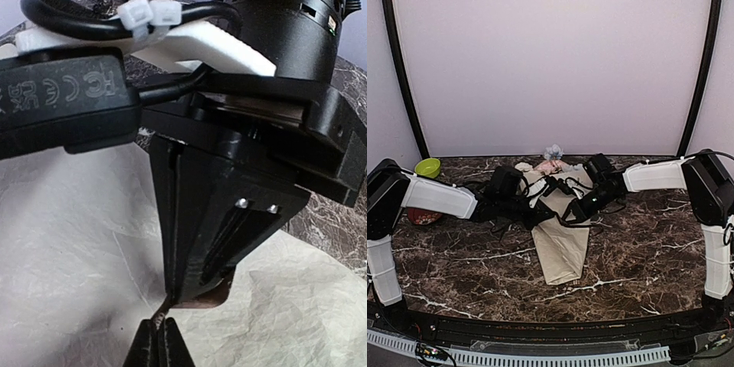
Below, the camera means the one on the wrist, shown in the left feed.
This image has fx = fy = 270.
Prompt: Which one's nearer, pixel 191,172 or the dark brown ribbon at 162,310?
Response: pixel 191,172

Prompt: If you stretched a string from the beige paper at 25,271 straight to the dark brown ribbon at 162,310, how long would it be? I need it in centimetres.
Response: 7.3

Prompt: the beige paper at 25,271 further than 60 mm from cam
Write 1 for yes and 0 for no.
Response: 1

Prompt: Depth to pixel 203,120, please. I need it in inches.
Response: 3.6

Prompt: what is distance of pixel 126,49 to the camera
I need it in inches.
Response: 2.4

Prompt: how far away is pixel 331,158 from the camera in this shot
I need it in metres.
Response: 0.072

